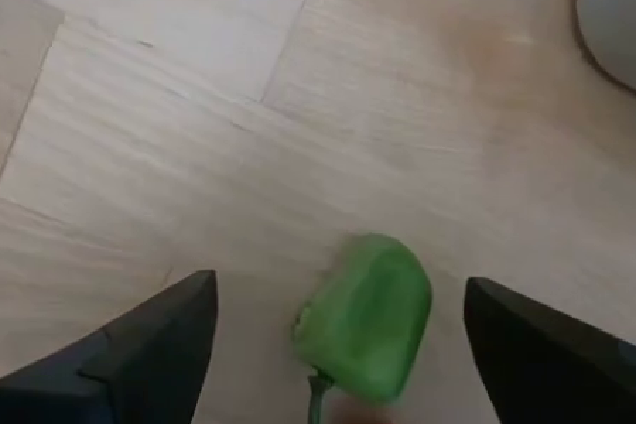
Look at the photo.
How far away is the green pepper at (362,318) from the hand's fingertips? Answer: about 0.8cm
